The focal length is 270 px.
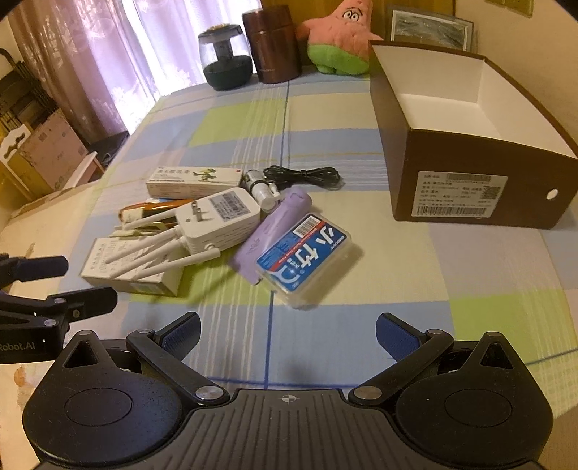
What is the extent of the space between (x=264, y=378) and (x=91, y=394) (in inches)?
7.49

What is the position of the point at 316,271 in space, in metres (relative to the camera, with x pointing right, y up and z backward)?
(0.025, -0.018, -0.235)

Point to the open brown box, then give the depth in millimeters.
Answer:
[466, 192], 224 millimeters

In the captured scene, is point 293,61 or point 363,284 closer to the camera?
point 363,284

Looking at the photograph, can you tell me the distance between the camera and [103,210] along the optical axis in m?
0.391

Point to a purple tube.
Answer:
[275,231]

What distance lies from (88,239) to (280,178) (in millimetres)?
328

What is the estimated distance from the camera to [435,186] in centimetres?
22.9

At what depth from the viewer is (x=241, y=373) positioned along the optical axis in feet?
0.730

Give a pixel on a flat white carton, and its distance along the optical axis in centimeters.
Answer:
(126, 268), 24.8 centimeters

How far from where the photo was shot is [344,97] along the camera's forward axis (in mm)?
464

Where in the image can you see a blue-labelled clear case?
(307, 255)

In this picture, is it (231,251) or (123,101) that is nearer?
(231,251)

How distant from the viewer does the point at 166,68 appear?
1245mm

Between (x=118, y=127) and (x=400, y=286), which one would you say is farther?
(x=118, y=127)

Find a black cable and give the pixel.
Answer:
(303,174)

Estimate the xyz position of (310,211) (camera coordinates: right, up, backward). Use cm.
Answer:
(2.6, 4.6, -31.2)

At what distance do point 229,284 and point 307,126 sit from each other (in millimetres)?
295

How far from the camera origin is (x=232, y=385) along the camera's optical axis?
21.7 centimetres

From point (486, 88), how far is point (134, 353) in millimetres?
621

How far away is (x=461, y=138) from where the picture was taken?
178 mm

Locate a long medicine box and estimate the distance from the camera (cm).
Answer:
(195, 179), 31.9 cm

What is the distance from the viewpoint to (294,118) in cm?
44.0
